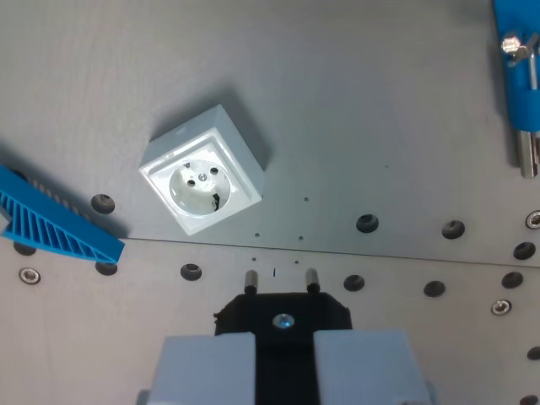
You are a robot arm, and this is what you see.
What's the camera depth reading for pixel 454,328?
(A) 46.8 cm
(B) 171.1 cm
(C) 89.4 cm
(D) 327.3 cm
(A) 46.8 cm

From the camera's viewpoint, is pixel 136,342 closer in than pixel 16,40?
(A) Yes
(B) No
(B) No

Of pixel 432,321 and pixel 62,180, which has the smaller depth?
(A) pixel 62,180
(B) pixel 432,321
(A) pixel 62,180

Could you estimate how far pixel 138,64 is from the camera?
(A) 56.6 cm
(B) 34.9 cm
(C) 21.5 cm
(B) 34.9 cm

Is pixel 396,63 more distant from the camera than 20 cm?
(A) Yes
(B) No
(A) Yes

